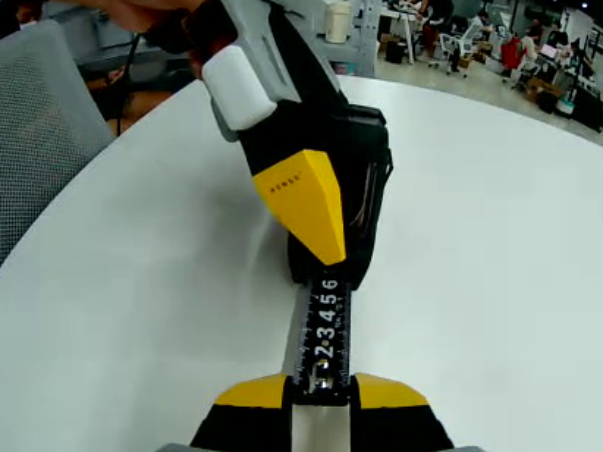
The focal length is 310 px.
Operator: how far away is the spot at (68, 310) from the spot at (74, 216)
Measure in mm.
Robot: Straight line: 101 mm.
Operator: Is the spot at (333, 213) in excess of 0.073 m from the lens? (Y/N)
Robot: Y
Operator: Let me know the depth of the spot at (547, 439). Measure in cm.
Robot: Roughly 9.6 cm.
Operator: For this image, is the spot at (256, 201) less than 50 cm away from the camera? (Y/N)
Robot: Y
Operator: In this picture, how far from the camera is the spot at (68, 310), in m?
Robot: It's about 0.154 m away.
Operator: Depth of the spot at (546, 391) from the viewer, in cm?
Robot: About 11.8 cm from the camera.
